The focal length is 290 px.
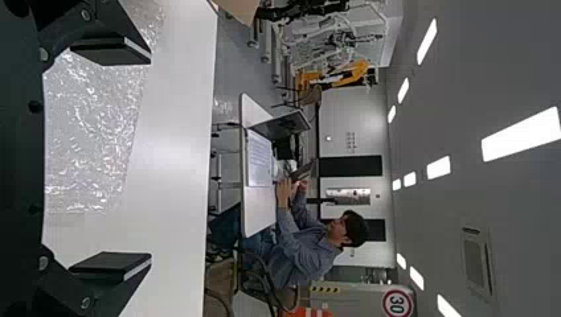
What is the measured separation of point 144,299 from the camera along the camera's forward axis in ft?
1.35

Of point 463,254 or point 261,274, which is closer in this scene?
point 261,274

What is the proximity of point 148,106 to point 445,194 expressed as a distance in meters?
4.61

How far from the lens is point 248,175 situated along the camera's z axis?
3.866 feet

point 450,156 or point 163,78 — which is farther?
point 450,156

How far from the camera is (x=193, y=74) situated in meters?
0.58

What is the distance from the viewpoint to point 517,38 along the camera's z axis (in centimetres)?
265.8

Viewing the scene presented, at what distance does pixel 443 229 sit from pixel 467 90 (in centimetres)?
202.2

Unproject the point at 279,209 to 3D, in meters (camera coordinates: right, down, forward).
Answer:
(-0.026, 0.296, 1.632)

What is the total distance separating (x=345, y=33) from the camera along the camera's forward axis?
4290 mm

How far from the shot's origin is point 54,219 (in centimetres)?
28.9

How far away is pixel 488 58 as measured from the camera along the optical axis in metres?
3.13

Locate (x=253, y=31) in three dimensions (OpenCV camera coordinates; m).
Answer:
(-0.376, -1.532, 3.464)

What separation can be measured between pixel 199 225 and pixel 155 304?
0.559 feet

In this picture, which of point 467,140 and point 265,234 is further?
point 467,140

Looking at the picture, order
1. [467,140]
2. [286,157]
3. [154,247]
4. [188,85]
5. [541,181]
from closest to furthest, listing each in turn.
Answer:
[154,247], [188,85], [286,157], [541,181], [467,140]

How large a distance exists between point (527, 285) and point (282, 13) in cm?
348.3

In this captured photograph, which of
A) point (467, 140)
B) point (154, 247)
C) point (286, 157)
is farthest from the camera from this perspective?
point (467, 140)

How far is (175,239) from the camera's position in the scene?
0.49 m

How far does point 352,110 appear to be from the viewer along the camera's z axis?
22.645ft

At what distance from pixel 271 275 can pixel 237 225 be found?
0.38m

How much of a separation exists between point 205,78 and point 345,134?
21.301 ft

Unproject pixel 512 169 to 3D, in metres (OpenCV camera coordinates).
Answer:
(2.143, 0.117, 2.672)
